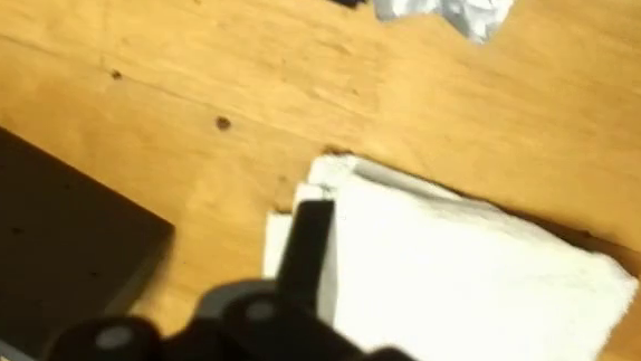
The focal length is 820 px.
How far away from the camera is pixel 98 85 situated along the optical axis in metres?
0.51

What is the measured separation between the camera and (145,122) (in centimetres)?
50.9

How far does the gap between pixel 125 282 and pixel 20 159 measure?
10.8cm

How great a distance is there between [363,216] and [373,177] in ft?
0.08

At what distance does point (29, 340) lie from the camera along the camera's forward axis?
444 mm

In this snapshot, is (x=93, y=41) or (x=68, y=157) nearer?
(x=93, y=41)

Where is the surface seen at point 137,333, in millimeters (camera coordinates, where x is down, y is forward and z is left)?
(19, 108, 23)

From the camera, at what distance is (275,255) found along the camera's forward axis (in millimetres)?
528

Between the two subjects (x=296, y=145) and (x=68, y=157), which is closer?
(x=296, y=145)

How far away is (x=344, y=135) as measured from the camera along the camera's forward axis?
0.47m

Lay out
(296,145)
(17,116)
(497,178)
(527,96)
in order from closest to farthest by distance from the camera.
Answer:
1. (527,96)
2. (497,178)
3. (296,145)
4. (17,116)

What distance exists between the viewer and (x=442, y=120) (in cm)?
44.8

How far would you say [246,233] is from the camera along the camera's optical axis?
529 millimetres

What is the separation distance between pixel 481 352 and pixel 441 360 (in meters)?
0.03

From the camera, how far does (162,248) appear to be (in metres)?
0.54

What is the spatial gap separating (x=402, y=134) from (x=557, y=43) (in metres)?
0.10

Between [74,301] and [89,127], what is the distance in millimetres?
112

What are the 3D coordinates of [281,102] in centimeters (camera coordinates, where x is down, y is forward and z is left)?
(-4.5, 47.3, 2.2)

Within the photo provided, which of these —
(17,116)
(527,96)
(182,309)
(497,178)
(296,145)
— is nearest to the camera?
(527,96)

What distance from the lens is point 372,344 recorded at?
529 millimetres

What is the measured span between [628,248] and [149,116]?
11.49 inches

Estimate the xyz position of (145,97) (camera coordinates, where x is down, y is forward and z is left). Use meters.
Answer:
(-0.050, 0.500, 0.103)

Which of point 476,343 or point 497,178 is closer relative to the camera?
point 497,178
